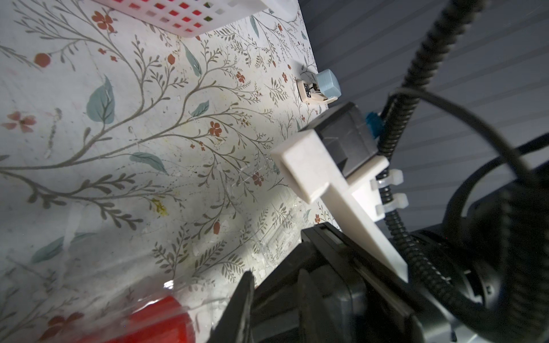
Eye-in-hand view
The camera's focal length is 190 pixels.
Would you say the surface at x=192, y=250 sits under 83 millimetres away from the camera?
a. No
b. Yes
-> a
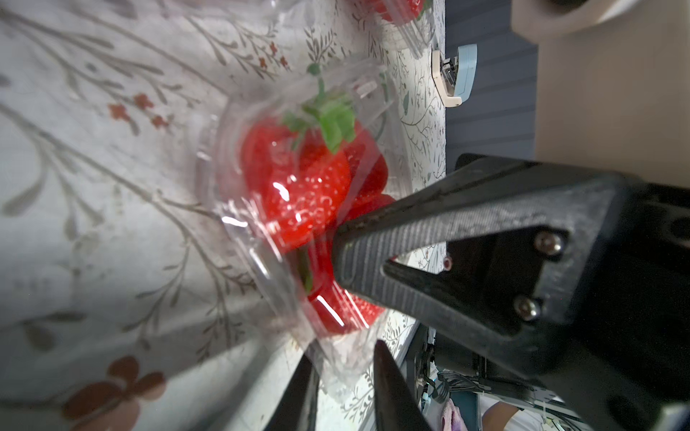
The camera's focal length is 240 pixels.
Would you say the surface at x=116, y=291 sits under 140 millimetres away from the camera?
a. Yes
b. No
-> a
